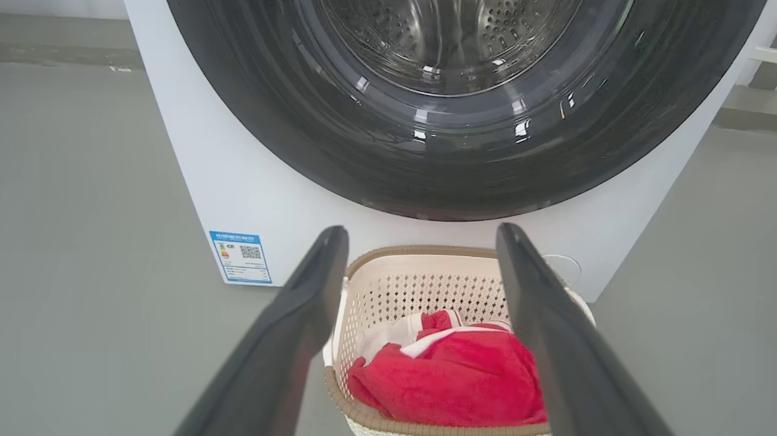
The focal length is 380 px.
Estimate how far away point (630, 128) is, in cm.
38.3
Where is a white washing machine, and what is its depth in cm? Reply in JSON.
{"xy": [443, 68], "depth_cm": 43.3}
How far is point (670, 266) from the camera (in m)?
0.79
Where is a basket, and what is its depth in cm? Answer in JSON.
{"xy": [406, 281], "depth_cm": 56.6}
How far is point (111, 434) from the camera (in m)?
0.45
